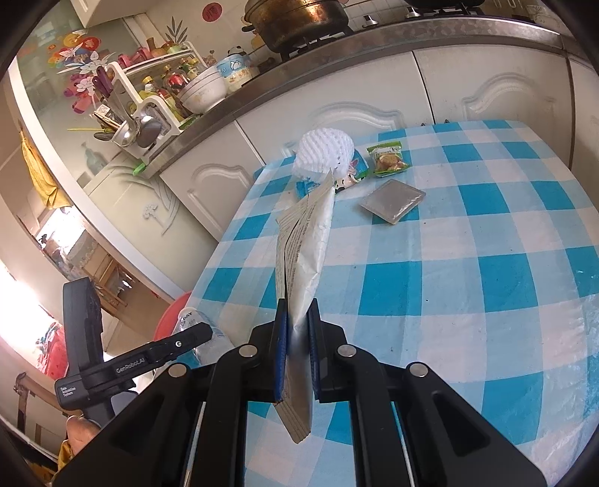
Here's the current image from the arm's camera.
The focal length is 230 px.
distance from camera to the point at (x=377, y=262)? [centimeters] 21.9
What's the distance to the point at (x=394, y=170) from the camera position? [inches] 11.3
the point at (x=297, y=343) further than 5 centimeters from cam yes
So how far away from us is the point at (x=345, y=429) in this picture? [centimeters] 12.9
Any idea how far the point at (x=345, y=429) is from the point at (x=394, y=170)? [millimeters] 302
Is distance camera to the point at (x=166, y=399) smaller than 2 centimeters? no
